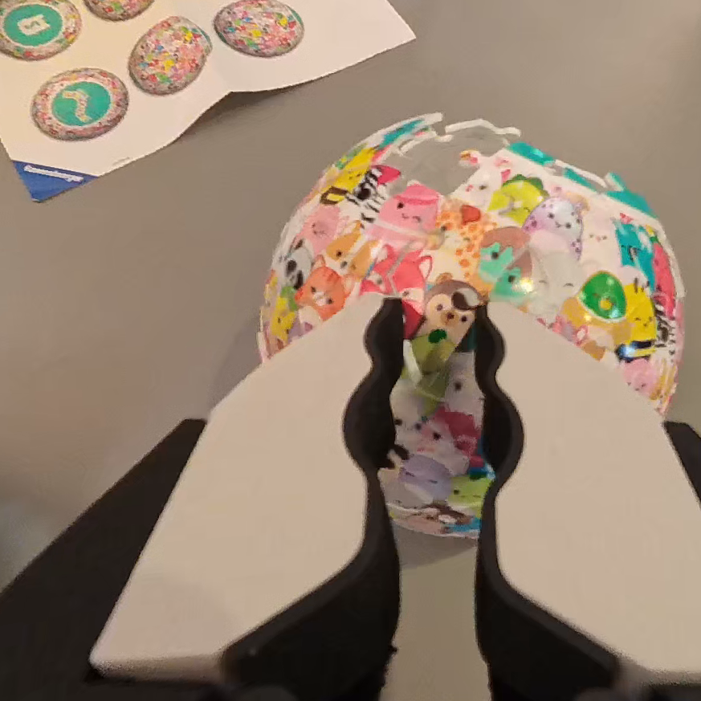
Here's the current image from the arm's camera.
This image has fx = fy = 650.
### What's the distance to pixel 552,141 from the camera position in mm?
Approx. 316 mm.

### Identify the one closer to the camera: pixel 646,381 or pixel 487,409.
Pixel 487,409.

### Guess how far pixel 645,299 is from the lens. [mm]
Approx. 151 mm.

